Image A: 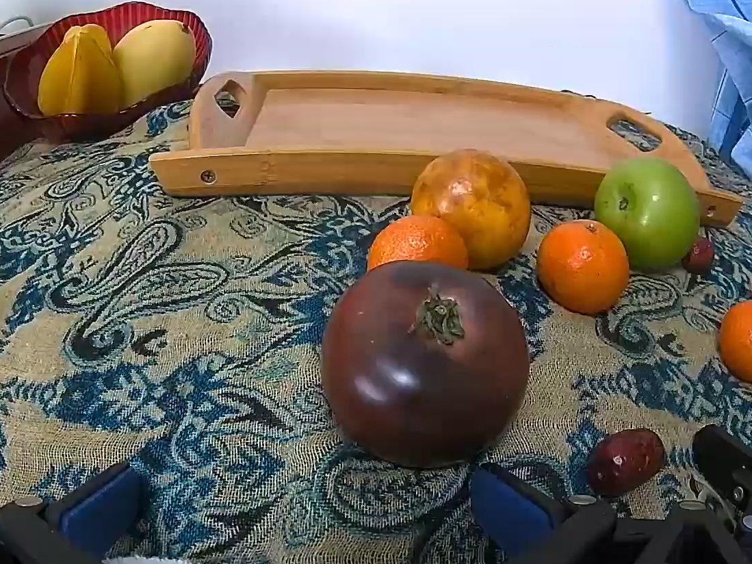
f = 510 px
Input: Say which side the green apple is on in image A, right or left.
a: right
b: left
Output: a: right
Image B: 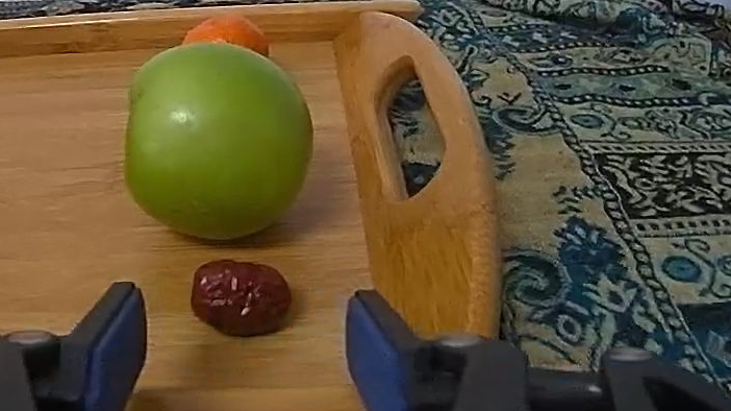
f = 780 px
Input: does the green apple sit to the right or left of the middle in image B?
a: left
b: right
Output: a: left
